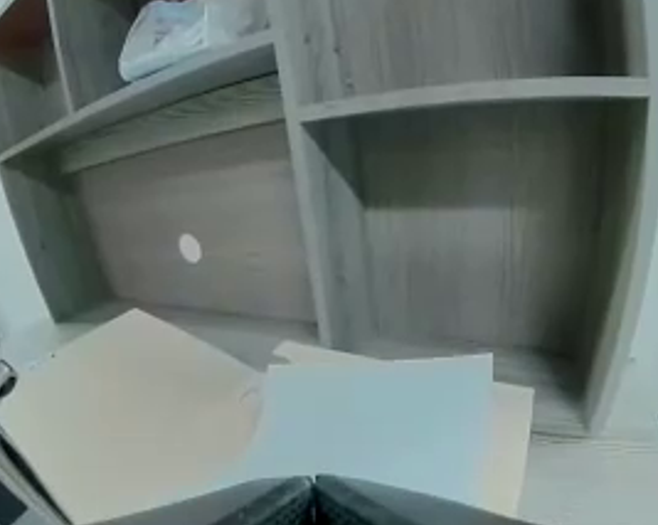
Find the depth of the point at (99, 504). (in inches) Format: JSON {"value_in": 9.8}
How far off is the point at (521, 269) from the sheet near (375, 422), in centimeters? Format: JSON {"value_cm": 23.9}
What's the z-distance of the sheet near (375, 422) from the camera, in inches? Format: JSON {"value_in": 10.6}
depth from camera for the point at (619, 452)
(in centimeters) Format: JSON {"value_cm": 24.7}
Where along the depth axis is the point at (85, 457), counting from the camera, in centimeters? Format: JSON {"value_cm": 29.0}
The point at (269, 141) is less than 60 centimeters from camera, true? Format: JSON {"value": true}
